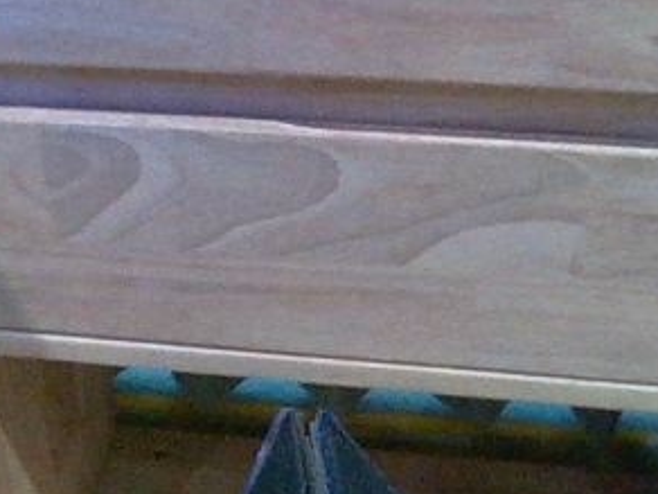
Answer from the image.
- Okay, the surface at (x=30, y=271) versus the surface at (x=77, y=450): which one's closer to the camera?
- the surface at (x=30, y=271)
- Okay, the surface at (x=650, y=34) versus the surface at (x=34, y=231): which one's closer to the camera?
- the surface at (x=650, y=34)
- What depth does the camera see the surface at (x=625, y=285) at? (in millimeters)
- 463 millimetres
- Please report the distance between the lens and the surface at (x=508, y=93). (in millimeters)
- 412 millimetres
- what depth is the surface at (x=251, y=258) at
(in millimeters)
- 462 millimetres
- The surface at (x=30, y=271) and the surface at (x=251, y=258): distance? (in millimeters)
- 123 millimetres
